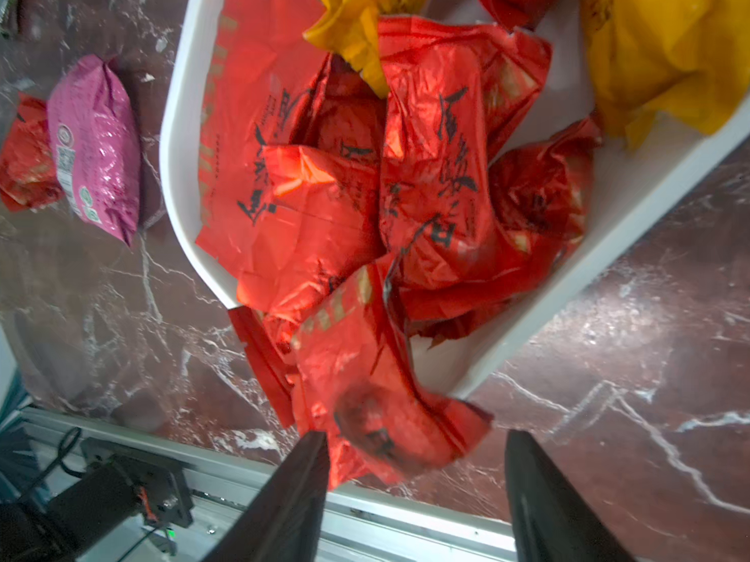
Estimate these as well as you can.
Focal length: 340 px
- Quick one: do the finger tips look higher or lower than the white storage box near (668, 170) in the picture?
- In the picture, the finger tips appear lower than the white storage box near (668, 170).
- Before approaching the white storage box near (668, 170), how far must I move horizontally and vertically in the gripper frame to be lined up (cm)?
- Move the gripper 6.0 cm right and 6.8 cm up.
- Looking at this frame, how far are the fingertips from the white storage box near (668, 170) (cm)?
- That's about 9.3 cm.
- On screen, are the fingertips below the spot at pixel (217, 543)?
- No.
